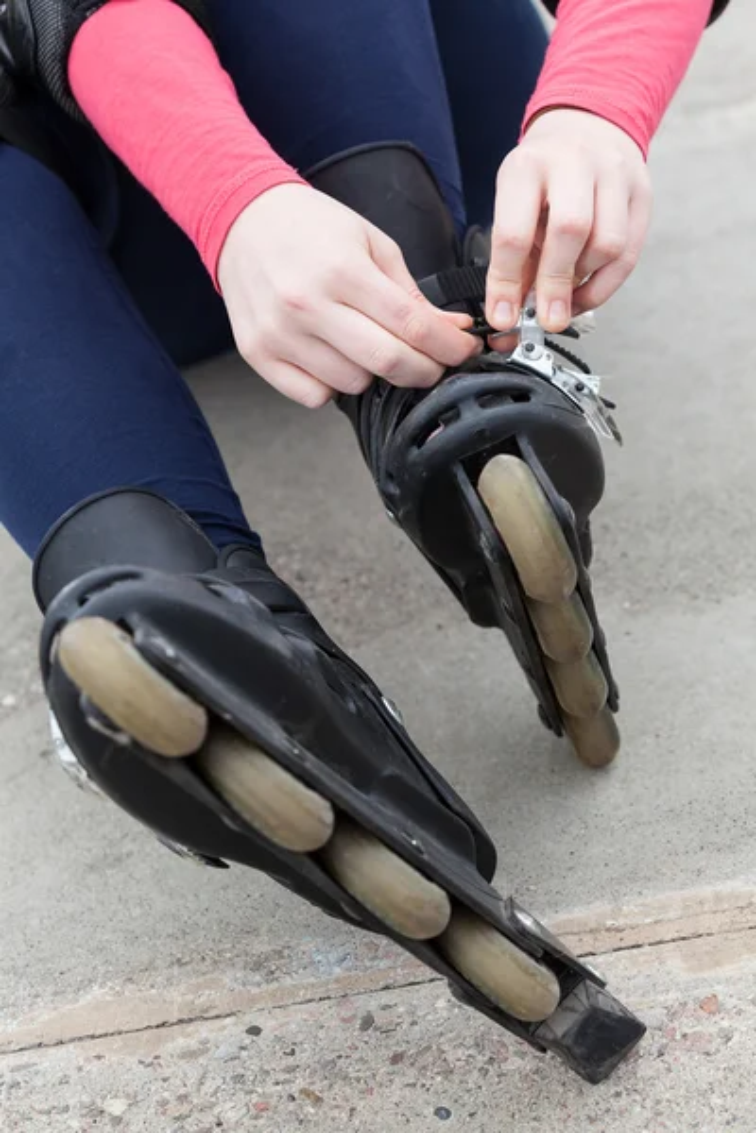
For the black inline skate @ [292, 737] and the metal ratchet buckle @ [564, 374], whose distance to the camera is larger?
The metal ratchet buckle

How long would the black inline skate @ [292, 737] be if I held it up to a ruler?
Around 31.7 cm

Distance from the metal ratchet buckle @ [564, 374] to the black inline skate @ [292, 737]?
Around 25.5 cm

